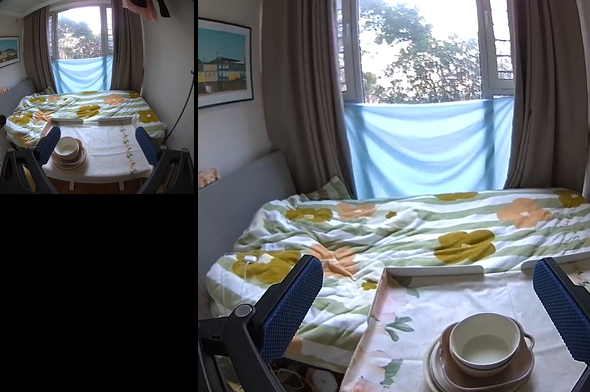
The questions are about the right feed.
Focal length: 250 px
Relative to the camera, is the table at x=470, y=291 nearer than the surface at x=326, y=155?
yes

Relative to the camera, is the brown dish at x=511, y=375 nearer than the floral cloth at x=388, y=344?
yes

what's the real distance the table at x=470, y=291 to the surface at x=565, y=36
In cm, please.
190.7 cm

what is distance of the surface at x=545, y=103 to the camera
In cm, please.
148.1 cm

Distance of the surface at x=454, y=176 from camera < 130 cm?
no

